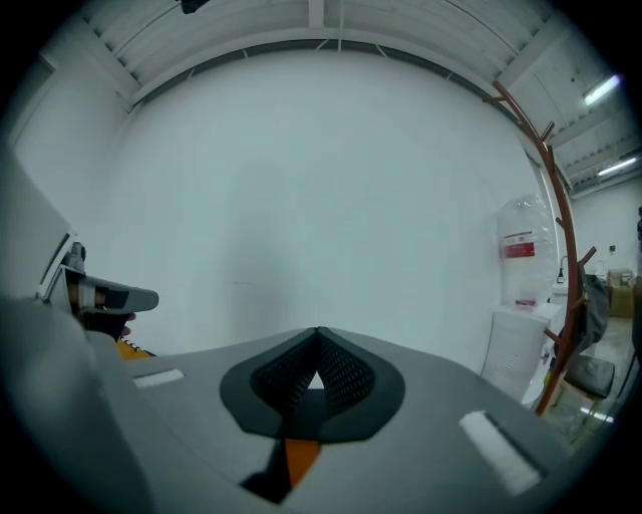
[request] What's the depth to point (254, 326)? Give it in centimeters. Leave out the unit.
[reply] 43.2
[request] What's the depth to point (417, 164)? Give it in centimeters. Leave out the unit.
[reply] 48.6
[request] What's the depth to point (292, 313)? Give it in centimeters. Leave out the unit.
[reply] 43.7
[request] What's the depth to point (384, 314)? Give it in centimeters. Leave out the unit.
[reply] 43.8
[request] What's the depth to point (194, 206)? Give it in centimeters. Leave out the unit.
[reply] 46.6
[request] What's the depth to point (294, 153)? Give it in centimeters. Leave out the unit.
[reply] 48.5
